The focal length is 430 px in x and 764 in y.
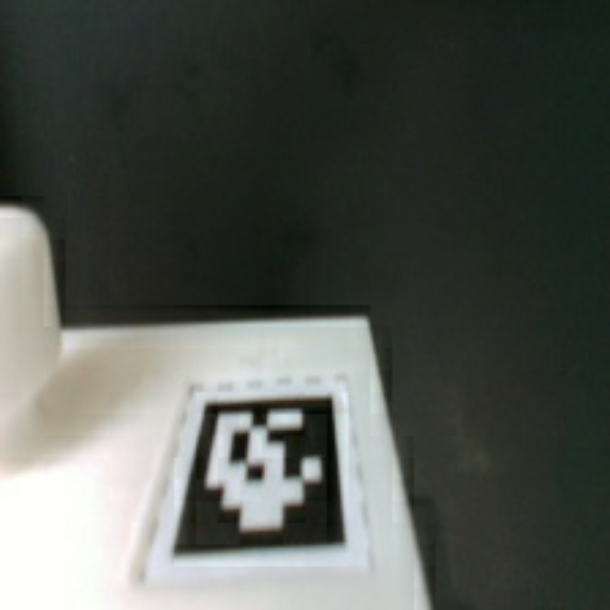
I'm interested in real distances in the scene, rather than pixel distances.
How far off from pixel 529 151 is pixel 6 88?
0.502ft

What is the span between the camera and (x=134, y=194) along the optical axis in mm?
130

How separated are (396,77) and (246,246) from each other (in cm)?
5.2

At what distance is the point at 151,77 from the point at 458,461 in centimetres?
11.9

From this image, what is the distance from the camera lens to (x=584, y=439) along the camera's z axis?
14.3cm

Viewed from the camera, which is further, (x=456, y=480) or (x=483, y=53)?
(x=456, y=480)

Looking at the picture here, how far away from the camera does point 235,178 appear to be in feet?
0.423

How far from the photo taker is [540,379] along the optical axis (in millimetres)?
140

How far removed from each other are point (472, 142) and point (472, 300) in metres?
0.028

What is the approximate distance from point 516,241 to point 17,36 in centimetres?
15.0

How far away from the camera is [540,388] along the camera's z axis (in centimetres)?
14.0

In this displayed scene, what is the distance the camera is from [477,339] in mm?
137

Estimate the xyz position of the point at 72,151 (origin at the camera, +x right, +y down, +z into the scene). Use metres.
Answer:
(-0.070, -0.025, 0.128)

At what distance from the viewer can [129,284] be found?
0.135 metres

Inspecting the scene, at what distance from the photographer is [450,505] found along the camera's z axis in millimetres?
148

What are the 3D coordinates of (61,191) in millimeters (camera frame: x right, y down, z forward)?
(-75, -18, 130)

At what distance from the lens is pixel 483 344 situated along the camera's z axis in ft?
0.452

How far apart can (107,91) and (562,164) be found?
133 millimetres

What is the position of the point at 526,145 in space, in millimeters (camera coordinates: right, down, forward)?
(64, -25, 126)
